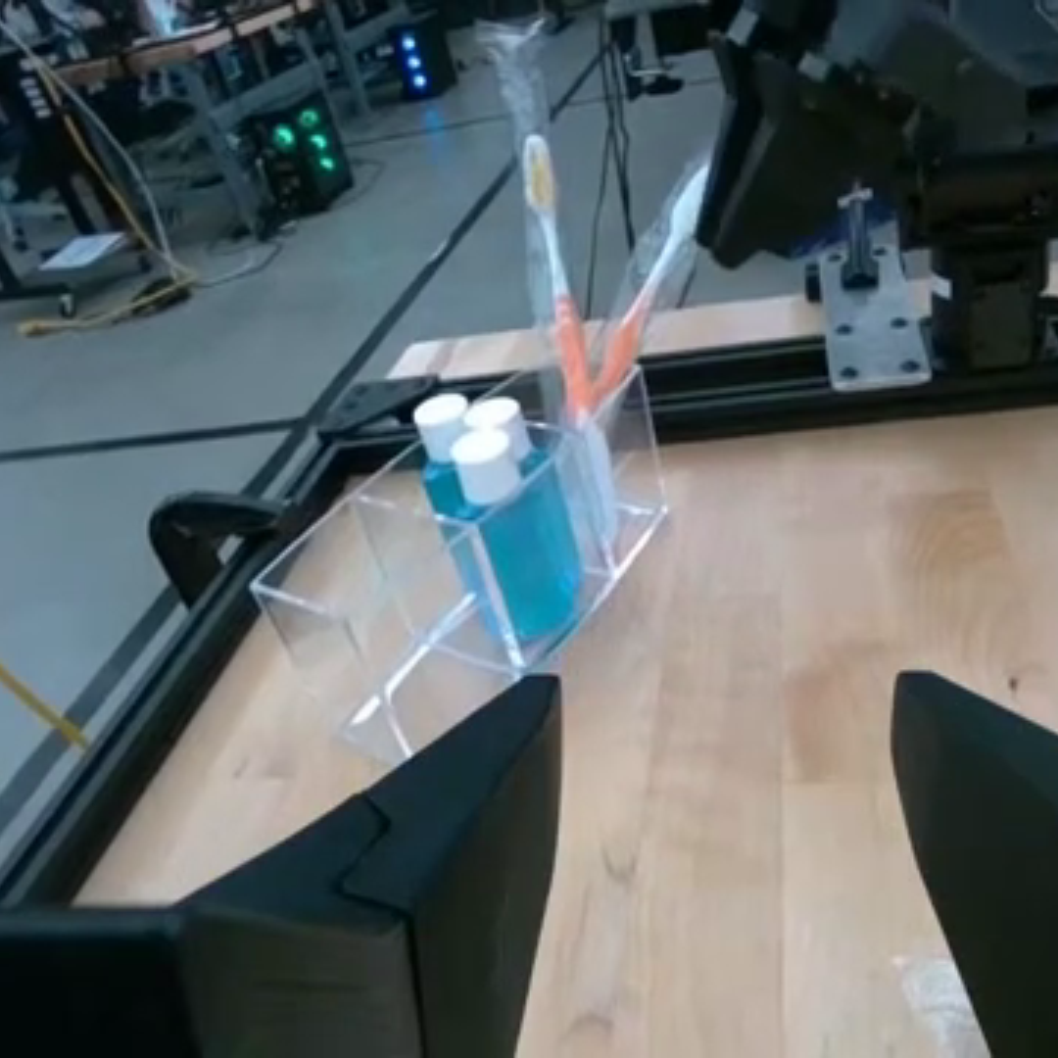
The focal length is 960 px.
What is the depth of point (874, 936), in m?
0.267
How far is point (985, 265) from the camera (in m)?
0.443
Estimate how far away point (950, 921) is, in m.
0.090
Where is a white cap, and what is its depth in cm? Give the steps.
Pixel: (480, 454)
Edges: (474, 429), (498, 502)
Size in pixels = sqrt((498 - 474)^2 + (502 - 429)^2) = 77 px
Physical size: about 2.9 cm
Depth = focal length * physical size / size in pixels = 960 * 2.9 / 77 = 36.2 cm
